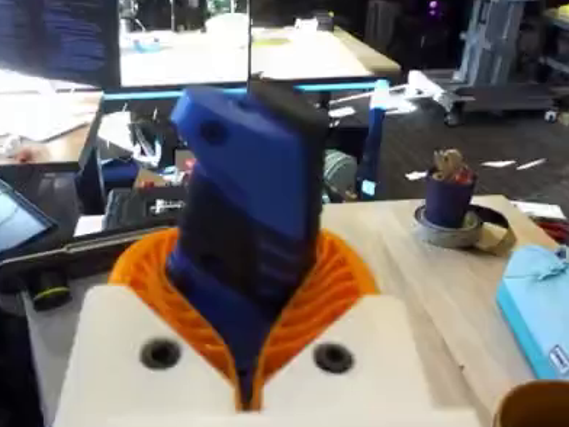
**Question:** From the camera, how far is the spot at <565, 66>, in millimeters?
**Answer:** The z-distance from the camera to the spot at <565, 66> is 4317 millimeters.

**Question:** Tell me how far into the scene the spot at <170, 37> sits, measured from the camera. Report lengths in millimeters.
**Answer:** Seen from the camera, the spot at <170, 37> lies at a depth of 2931 millimeters.

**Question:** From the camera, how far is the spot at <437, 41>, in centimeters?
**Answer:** In camera coordinates, the spot at <437, 41> has a depth of 493.0 centimeters.

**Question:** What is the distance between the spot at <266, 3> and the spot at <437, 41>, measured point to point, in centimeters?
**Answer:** Measured point to point, the spot at <266, 3> and the spot at <437, 41> are 157.2 centimeters apart.

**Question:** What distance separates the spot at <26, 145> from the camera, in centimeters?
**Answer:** Looking through the camera, the spot at <26, 145> is about 147.6 centimeters away.

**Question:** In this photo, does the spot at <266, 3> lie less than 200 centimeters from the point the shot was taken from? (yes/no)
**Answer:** no

